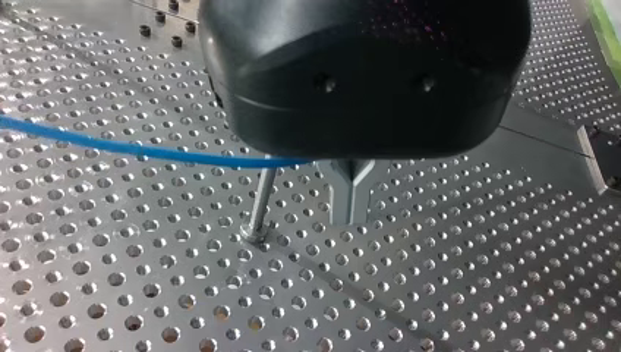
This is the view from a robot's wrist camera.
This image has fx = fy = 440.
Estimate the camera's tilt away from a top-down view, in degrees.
Around 46°.

